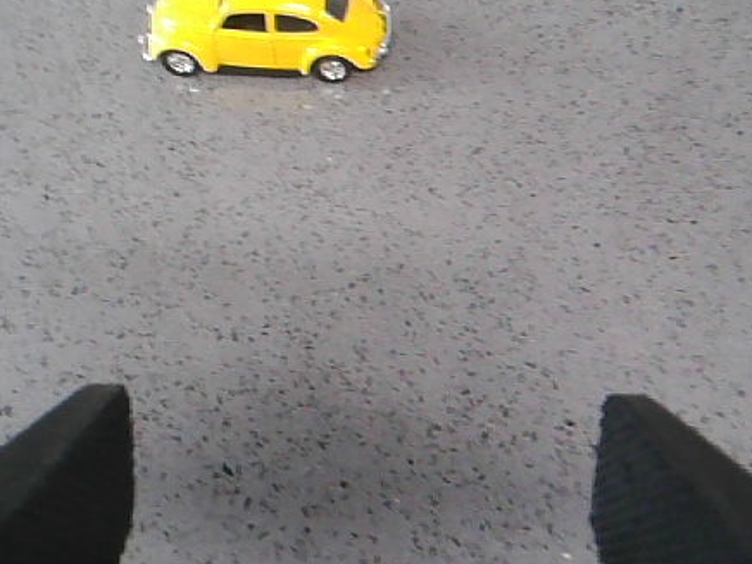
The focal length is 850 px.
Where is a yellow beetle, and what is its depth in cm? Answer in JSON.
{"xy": [275, 11], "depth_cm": 35.9}
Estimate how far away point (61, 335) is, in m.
0.318
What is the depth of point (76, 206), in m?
0.350
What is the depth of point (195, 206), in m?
0.349
